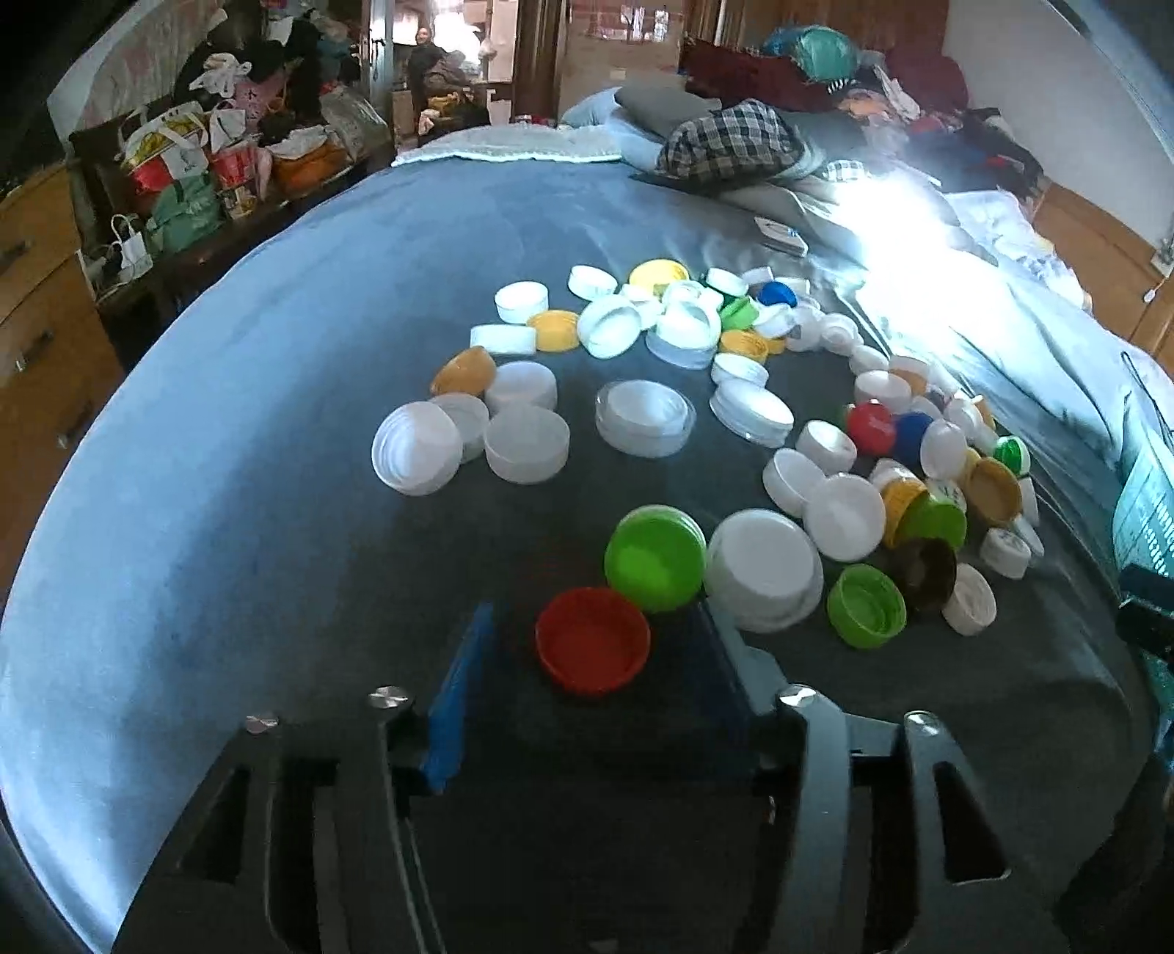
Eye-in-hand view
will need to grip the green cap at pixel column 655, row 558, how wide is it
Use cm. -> around 2.9 cm
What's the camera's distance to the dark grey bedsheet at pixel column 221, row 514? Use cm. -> around 13.4 cm
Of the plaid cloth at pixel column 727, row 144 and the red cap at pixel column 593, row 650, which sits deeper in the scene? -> the plaid cloth
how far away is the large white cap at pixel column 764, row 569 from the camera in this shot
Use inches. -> around 5.0 in
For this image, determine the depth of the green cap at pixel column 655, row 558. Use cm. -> around 12.4 cm
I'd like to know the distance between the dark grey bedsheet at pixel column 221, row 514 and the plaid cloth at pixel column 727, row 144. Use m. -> around 0.752 m
